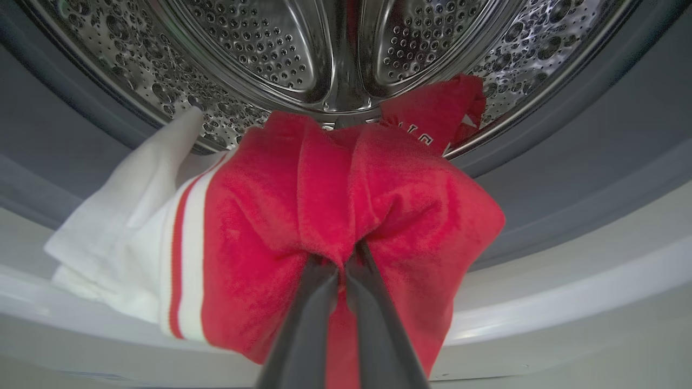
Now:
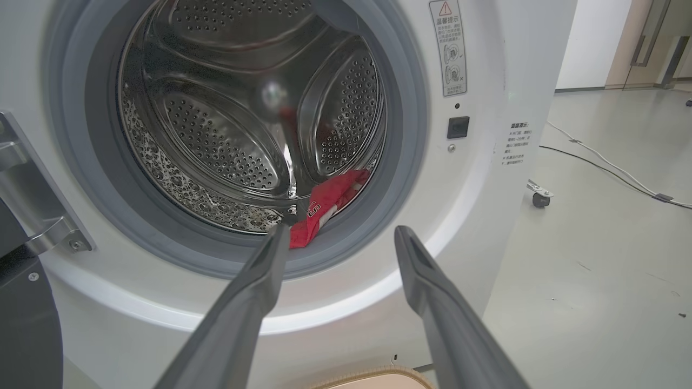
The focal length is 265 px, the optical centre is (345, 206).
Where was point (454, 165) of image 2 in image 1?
out of view
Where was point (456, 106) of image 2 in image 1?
out of view
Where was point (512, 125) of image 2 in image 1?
out of view
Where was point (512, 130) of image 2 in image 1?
out of view
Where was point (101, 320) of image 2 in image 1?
out of view
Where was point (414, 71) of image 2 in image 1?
out of view
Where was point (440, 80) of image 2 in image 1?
out of view
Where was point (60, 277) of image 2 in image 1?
out of view
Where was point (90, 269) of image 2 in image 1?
out of view
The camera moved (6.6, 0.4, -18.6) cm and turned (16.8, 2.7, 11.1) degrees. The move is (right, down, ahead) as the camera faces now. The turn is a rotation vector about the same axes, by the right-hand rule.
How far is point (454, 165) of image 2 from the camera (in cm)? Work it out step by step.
Same point in image 1: out of view, so can't triangulate
Estimated depth ≈ 27.9 cm
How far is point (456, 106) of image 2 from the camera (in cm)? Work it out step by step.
Same point in image 1: out of view, so can't triangulate
Estimated depth ≈ 24.3 cm
